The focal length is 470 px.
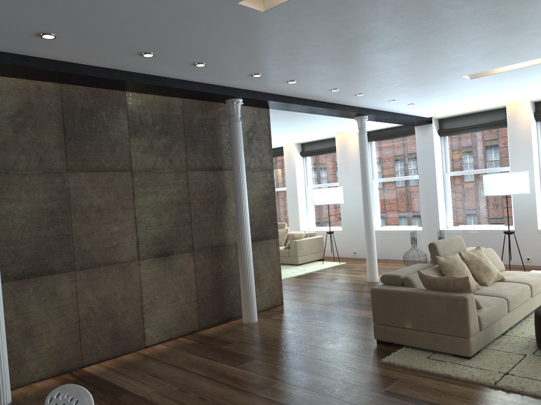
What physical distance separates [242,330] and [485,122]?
6566mm

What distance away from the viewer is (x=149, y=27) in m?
3.66

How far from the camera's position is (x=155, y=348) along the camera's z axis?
525cm

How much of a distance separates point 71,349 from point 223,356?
1.51 meters

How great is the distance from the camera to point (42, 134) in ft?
15.1

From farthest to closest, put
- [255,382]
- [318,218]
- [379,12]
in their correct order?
[318,218]
[255,382]
[379,12]

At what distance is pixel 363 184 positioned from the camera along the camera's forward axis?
816 cm

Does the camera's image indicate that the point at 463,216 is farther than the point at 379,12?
Yes

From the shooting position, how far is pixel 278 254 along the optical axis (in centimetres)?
687

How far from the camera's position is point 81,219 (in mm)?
4823

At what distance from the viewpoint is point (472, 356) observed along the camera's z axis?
166 inches

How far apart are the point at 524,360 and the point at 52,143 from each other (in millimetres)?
4819

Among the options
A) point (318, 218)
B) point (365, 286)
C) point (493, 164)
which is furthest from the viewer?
point (318, 218)

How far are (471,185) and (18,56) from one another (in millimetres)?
8388

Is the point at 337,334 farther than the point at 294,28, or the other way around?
the point at 337,334

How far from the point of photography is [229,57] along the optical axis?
15.0 ft

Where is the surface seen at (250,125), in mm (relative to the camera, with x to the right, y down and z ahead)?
(-279, -1082, 6594)

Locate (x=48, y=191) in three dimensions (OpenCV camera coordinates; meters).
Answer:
(-2.18, -0.11, 4.61)

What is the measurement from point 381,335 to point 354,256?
6.54 m

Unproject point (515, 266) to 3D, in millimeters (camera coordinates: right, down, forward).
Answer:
(4556, 1182, 8699)

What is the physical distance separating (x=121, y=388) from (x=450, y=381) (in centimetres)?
281

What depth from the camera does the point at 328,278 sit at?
886 cm

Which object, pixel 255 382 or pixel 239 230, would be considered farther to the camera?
pixel 239 230
